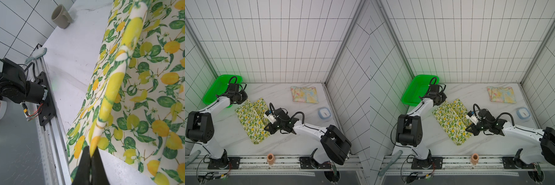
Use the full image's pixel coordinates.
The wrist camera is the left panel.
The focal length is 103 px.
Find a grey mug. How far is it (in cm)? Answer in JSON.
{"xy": [61, 16], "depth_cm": 37.7}
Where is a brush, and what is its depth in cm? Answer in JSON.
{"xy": [36, 54], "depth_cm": 47.7}
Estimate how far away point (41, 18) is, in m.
0.469
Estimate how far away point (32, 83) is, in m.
0.322
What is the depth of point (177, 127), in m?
0.153
